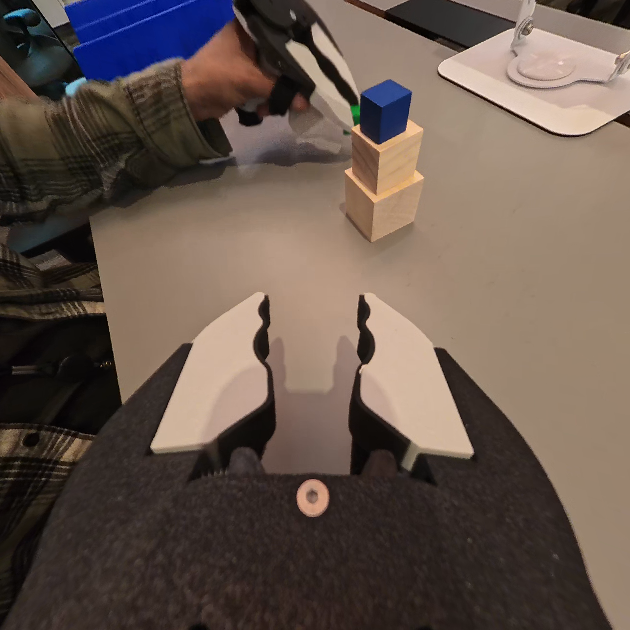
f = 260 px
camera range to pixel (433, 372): 8.2 cm
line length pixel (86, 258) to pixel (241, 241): 37.2 cm
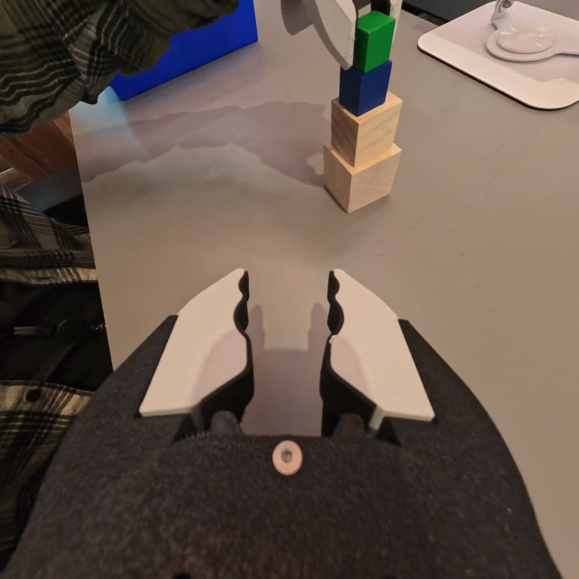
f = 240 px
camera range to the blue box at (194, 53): 41.0 cm
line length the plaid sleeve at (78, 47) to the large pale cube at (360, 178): 28.9 cm
